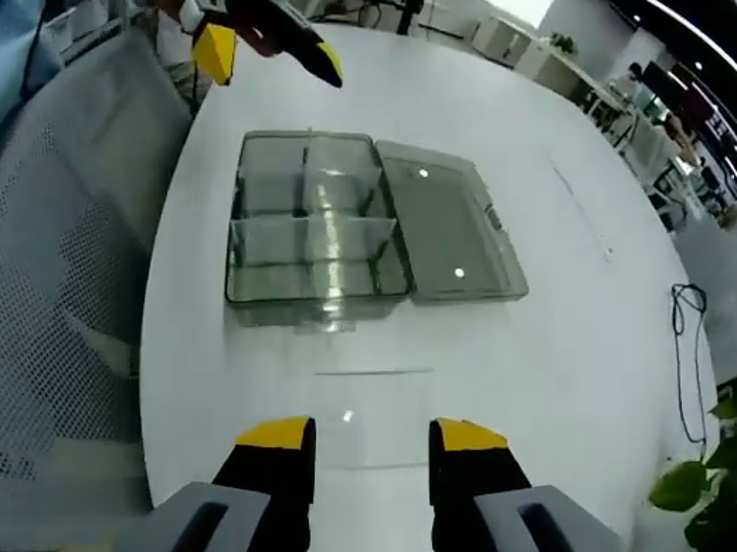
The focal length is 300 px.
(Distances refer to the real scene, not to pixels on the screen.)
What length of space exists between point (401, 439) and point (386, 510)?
53mm

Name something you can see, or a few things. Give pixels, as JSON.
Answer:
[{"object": "flat clear divider", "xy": [372, 408]}]

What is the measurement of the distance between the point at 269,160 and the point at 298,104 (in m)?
0.143

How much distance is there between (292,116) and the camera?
0.321 meters

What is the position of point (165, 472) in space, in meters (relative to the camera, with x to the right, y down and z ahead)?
(-0.135, 0.127, 0.131)

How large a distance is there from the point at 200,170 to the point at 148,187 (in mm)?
63

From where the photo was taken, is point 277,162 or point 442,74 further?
point 442,74

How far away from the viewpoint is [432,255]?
23.2 centimetres

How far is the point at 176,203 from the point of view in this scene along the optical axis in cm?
22.8

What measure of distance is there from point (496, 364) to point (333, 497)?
165 millimetres

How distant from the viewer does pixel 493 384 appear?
21.9 cm

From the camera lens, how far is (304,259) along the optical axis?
0.230 meters

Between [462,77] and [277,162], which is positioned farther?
[462,77]

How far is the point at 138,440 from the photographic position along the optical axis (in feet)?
0.477

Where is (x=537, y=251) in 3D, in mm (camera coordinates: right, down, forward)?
(197, -30, 310)

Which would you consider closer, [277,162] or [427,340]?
[427,340]

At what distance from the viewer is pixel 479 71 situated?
24.08 inches

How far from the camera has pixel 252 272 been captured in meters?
0.215
